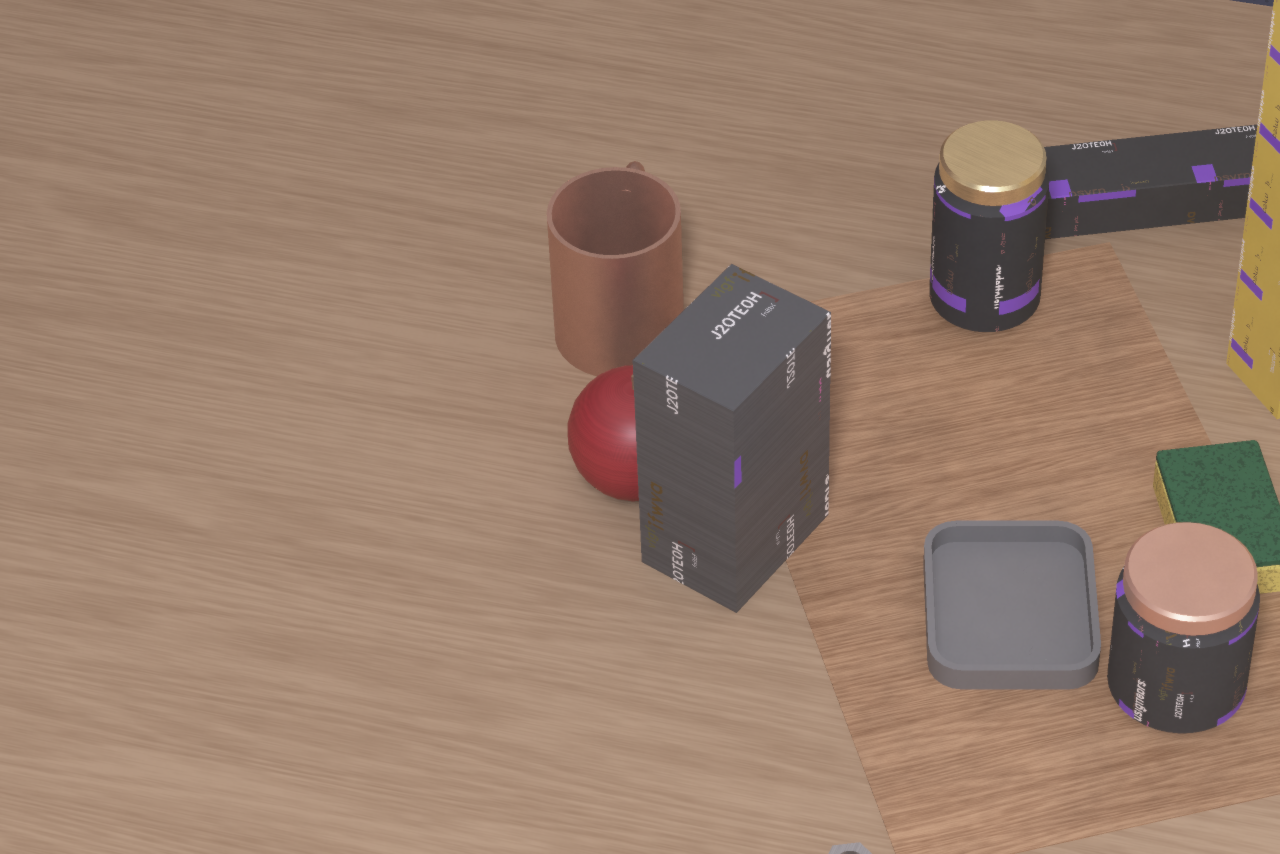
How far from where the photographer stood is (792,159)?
2216 millimetres

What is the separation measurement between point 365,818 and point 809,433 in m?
0.325

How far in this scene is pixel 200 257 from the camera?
217.0 cm

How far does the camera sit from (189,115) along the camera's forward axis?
2.263 meters

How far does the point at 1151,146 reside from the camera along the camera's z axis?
216.2 cm

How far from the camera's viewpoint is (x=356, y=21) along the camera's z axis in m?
2.324

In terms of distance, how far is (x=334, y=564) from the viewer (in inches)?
78.34

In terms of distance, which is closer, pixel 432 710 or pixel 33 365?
pixel 432 710

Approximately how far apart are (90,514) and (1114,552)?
0.593 metres

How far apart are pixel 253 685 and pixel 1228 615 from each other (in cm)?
53.7

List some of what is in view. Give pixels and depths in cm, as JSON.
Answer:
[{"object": "mug", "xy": [607, 286], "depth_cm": 203.0}]

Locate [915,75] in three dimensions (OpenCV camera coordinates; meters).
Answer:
(0.180, -0.230, 2.269)

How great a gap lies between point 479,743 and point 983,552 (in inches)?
12.26

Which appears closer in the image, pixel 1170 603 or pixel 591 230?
pixel 1170 603

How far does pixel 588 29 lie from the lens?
2311mm

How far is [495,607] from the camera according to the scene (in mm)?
1964

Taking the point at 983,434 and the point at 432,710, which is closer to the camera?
the point at 432,710

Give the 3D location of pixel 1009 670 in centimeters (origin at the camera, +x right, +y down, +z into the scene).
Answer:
(20.2, 13.3, 189.8)
